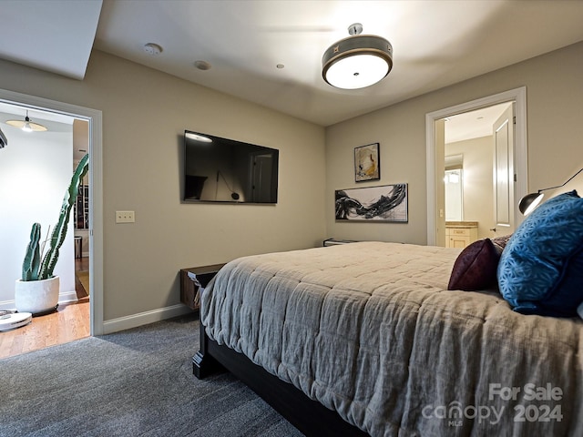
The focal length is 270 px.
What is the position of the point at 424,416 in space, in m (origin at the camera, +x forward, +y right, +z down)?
(0.82, 0.41, 0.60)

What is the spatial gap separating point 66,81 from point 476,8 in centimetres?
332

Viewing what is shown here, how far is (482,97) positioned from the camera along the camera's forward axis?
2902 mm

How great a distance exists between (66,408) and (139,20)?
262 cm

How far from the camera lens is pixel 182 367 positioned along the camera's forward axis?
6.35ft

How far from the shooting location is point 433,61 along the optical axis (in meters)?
2.64

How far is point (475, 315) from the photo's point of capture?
82 centimetres

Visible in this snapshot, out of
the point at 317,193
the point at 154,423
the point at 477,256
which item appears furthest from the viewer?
the point at 317,193

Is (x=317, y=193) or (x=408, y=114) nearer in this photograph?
(x=408, y=114)

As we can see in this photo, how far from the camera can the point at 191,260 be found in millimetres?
3051

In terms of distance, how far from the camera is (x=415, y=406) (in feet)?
2.76

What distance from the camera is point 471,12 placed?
200 centimetres

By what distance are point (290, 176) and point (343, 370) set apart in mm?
3291

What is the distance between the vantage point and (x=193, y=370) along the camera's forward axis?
1.86m

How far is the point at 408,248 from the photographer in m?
2.43

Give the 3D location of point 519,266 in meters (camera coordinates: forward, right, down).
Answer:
(0.84, 0.71, 0.15)

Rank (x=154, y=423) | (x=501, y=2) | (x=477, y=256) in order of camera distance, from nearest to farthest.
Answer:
(x=477, y=256) → (x=154, y=423) → (x=501, y=2)

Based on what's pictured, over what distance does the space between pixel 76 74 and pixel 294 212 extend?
9.38 feet

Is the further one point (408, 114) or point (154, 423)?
point (408, 114)

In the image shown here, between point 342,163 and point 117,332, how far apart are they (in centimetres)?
361

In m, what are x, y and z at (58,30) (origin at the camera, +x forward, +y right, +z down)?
(1.78, -1.53, -1.23)

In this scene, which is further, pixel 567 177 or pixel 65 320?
pixel 65 320

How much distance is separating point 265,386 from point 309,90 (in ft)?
10.0
